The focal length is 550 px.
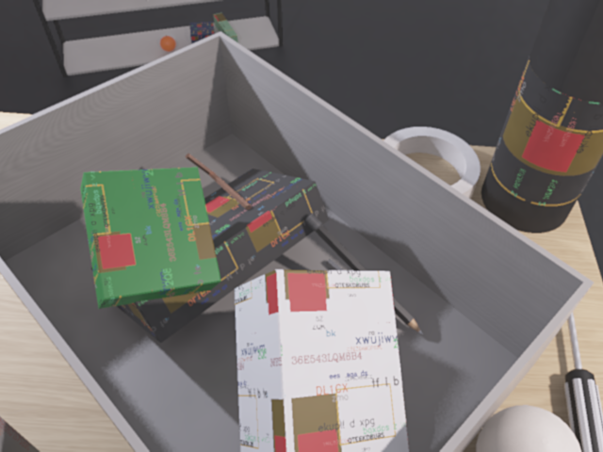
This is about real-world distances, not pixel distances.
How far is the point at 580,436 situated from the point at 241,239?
28.0 centimetres

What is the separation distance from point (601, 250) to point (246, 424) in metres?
1.580

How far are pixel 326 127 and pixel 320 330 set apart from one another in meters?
0.207

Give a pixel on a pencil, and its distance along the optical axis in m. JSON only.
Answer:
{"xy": [354, 265], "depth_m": 0.439}

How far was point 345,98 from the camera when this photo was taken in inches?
81.20

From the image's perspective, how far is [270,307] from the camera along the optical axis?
0.309m

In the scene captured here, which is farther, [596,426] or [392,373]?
[596,426]

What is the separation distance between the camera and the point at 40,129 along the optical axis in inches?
17.48

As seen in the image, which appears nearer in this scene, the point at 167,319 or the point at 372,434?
the point at 372,434

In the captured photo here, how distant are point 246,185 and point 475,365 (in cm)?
24.4

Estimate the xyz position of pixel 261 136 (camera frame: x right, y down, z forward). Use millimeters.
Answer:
(-39, -90, 554)

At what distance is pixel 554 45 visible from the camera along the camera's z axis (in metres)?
0.391

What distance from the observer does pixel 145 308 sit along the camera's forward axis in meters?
0.381

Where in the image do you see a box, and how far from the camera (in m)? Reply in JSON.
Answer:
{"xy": [148, 234], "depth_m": 0.368}

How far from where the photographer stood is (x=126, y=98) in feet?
1.580

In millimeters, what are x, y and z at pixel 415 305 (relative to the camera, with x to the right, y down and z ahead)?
(97, 67, 463)

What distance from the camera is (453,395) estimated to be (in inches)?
16.25

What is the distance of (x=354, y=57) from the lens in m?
2.230

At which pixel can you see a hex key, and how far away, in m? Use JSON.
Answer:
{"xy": [222, 184], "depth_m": 0.477}
